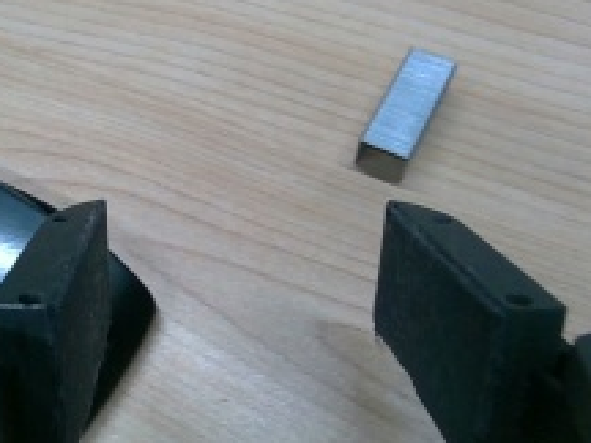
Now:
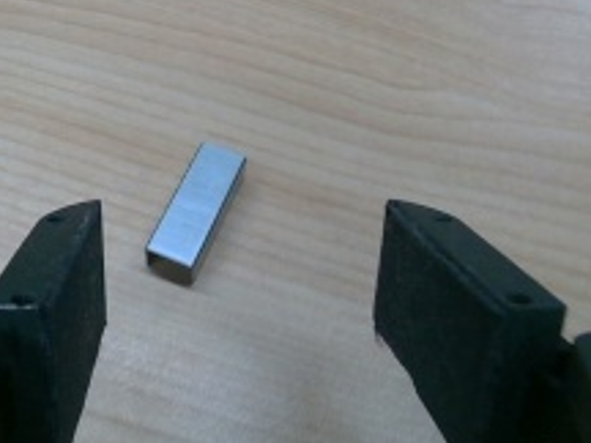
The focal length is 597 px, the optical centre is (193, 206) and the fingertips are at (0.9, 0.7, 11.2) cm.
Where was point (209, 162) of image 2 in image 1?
[414, 74]
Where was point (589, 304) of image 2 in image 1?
out of view
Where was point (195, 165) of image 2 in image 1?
[400, 76]
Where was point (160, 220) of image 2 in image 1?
[368, 123]
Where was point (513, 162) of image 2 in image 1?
out of view
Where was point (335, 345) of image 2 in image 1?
[554, 246]
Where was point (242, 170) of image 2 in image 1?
[449, 82]
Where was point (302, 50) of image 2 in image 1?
out of view
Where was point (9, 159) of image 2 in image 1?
[213, 66]
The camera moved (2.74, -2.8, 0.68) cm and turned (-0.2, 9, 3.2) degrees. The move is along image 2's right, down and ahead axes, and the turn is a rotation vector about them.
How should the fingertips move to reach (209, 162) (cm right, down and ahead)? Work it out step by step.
Match in image 1: (414, 74)
Lens distortion: small
Without the rotation = (414, 74) rotated by (0.2, -9, -3.2) degrees = (305, 68)
Parallax in x = 305 - 209 = 96 px
Pixels from centre = 305 - 193 = 112 px
Depth = (focal length * move right - pixels from centre * move ahead) / parallax = (597 * 2.74 - 112 * 0.68) / 96 = (1635.78 - 76.16) / 96 = 1559.62 / 96 = 16.2 cm
Right of the camera = (x - centre x) * depth / focal length = (209 - 193) * 16.2 / 597 = 0.4 cm
Down from the camera = (y - centre y) * depth / focal length = (162 - 206) * 16.2 / 597 = -1.2 cm
Offset = (right, down, depth) - fingertips = (0.4, -1.2, 16.2) - (0.9, 0.7, 11.2) = (-0.5, -1.9, 5.0) cm
Between the fingers? no
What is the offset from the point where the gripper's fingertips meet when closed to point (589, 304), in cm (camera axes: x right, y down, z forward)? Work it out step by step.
Match in image 1: out of view, so can't triangulate
Estimated depth: about 14.5 cm
Right of the camera = (x - centre x) * depth / focal length = (589 - 193) * 14.5 / 597 = 9.6 cm
Down from the camera = (y - centre y) * depth / focal length = (304 - 206) * 14.5 / 597 = 2.4 cm
Offset = (right, down, depth) - fingertips = (9.6, 2.4, 14.5) - (0.9, 0.7, 11.2) = (8.7, 1.7, 3.3) cm
Between the fingers? no
